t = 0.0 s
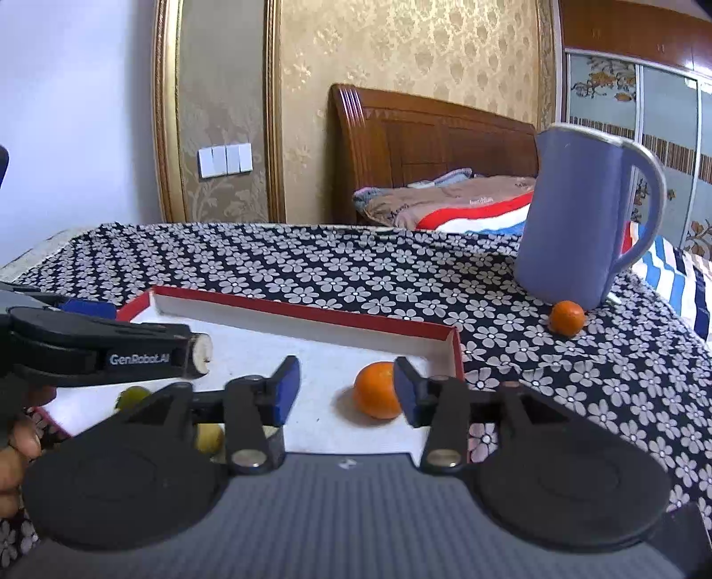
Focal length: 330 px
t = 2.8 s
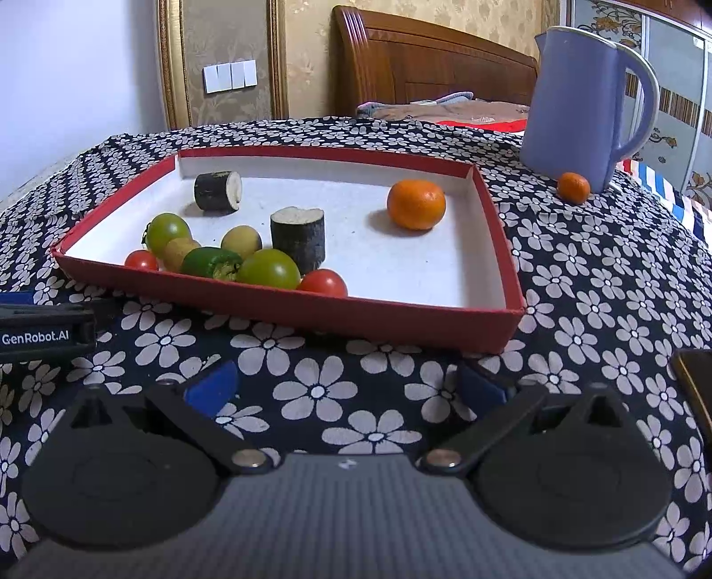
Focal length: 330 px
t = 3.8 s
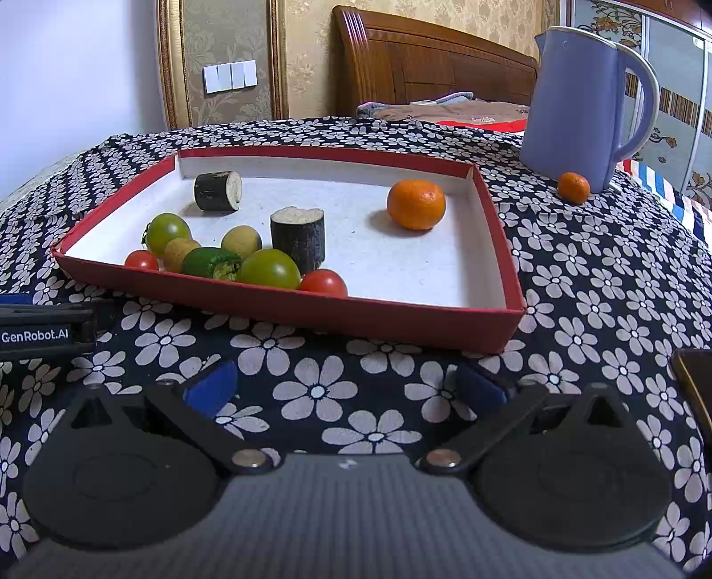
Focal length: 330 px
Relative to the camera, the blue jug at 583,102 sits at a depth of 31 centimetres.
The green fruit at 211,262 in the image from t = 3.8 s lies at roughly 18 centimetres from the camera.
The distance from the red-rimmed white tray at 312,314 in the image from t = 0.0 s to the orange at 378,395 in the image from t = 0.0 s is 11 centimetres.
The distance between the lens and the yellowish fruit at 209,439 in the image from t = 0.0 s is 17 centimetres.
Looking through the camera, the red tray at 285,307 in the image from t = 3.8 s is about 16 centimetres away.
